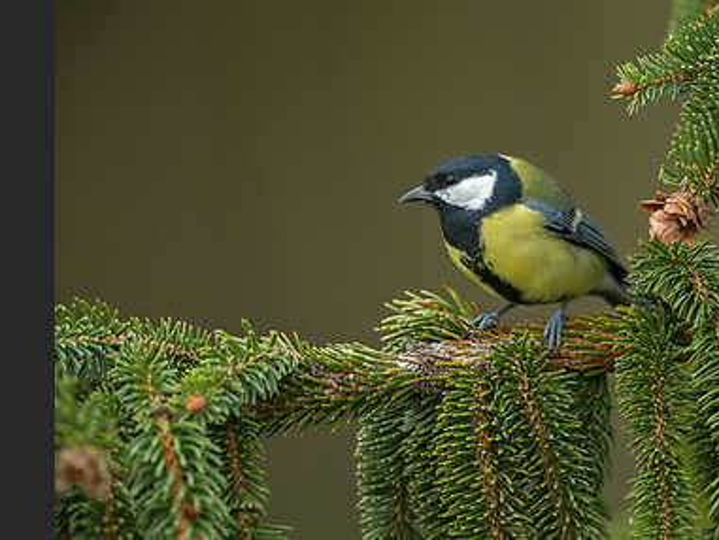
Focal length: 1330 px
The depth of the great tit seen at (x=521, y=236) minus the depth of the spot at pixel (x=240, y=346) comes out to 123 millimeters.
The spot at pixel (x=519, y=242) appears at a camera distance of 493 millimeters.
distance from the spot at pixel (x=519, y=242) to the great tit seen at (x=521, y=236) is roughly 3 millimeters
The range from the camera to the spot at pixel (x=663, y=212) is 387 millimeters.
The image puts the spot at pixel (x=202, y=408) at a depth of 346 millimeters.
